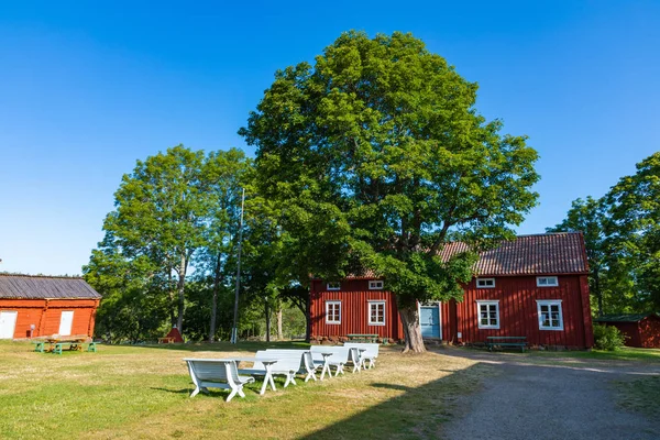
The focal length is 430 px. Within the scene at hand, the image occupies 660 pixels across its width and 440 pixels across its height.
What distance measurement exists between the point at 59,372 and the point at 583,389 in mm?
12554

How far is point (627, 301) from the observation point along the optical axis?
1260 inches

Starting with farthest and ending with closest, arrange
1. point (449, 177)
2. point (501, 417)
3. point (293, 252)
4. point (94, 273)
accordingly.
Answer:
1. point (94, 273)
2. point (293, 252)
3. point (449, 177)
4. point (501, 417)

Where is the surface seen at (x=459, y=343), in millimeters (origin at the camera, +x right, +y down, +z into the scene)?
(7229, 6921, 24047)

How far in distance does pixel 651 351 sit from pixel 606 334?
9.79ft

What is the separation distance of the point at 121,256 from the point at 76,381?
82.6 ft

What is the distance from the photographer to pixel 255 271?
34812 millimetres

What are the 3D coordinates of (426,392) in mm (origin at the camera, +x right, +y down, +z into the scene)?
(2013, 3601, 8992)

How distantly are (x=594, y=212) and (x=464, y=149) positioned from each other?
23.5 m

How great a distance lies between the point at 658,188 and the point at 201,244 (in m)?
31.0

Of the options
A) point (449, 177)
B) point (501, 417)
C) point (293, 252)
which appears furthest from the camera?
point (293, 252)

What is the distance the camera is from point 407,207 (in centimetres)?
1531

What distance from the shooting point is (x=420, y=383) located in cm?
1017

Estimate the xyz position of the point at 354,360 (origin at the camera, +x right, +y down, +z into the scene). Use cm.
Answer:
(68, 384, 1176)

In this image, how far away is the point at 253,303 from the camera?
121 feet

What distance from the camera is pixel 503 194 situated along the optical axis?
16.3 meters

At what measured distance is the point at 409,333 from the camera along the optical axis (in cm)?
1797

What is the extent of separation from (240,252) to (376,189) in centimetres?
1555

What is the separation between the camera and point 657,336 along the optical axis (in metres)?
26.0

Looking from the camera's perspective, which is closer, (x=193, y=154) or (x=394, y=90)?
(x=394, y=90)

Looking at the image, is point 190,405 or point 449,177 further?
point 449,177

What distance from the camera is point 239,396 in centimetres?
768

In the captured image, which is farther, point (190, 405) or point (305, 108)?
point (305, 108)
